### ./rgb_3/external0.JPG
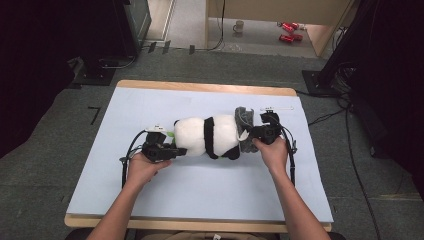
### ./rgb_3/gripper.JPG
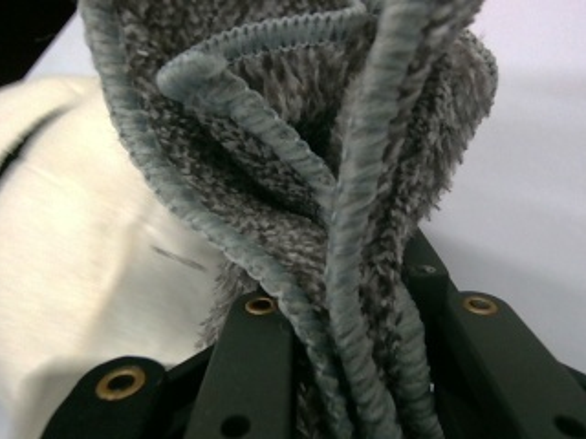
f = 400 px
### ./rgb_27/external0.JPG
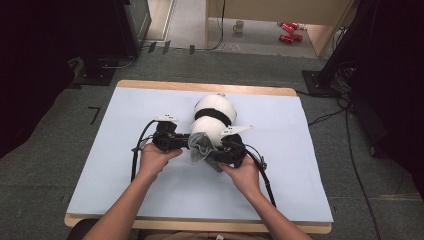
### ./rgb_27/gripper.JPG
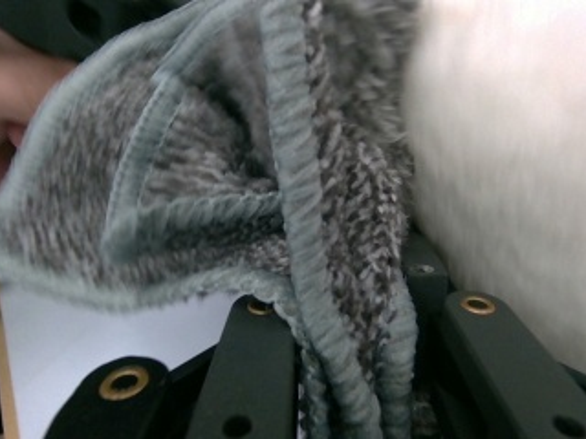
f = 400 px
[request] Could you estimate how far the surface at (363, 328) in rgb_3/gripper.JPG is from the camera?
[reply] 6.9 cm.
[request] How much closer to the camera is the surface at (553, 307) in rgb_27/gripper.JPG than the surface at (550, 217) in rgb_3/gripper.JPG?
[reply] 5.6 cm.
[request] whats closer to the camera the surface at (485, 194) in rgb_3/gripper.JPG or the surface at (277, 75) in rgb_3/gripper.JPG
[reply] The surface at (277, 75) in rgb_3/gripper.JPG.
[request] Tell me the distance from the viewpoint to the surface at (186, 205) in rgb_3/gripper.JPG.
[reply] 7.4 cm.
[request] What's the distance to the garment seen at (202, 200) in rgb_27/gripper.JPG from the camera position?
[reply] 7.9 cm.
